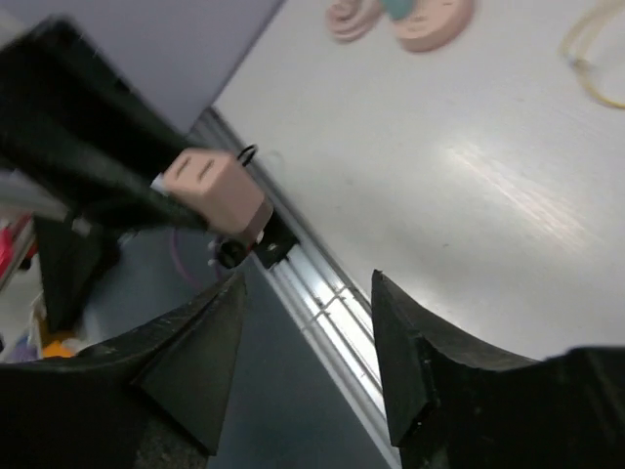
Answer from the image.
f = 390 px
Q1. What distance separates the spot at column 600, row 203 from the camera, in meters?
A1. Along the camera's viewing axis, the spot at column 600, row 203 is 0.352 meters out.

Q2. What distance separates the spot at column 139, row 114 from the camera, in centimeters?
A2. Measured from the camera, the spot at column 139, row 114 is 20.4 centimeters away.

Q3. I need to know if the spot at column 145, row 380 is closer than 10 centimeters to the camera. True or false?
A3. True

